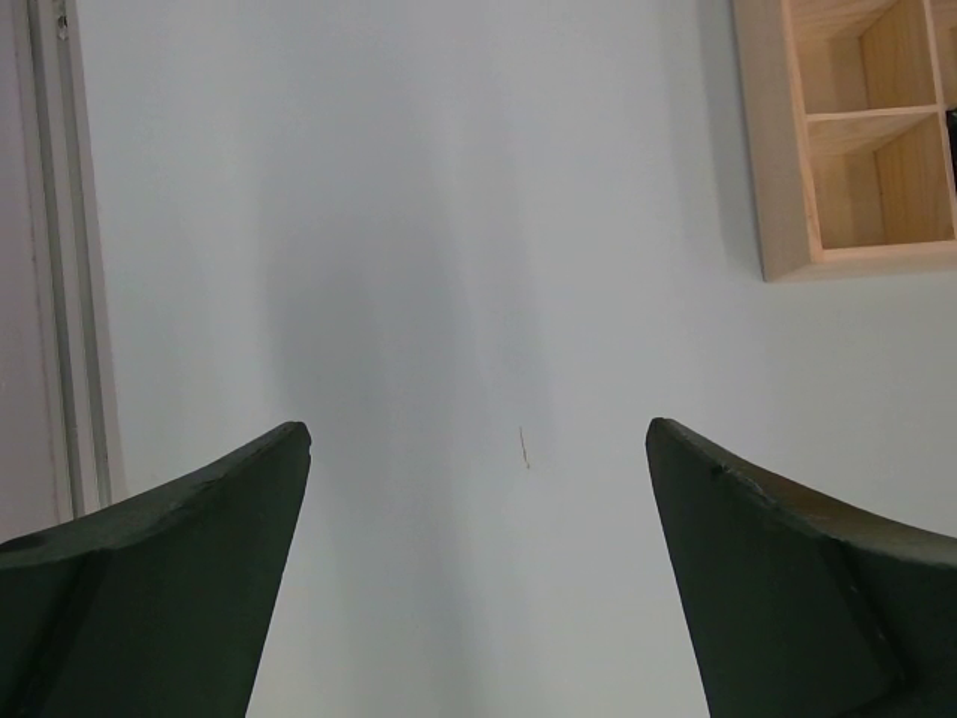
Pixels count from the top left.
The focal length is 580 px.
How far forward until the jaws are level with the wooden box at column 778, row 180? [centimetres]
21.8 cm
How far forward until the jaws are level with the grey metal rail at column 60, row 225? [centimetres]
22.8 cm
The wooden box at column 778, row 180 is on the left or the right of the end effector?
right
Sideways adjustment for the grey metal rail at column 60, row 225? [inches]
10.6 in left
